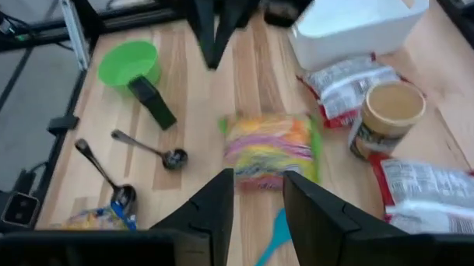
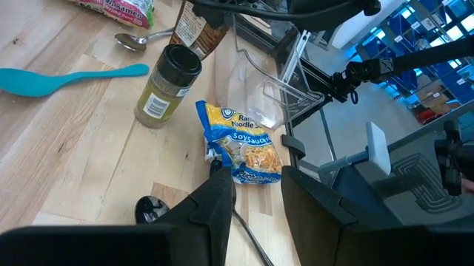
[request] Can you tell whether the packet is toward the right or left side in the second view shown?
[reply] left
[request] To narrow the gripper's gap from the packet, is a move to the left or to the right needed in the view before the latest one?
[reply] right
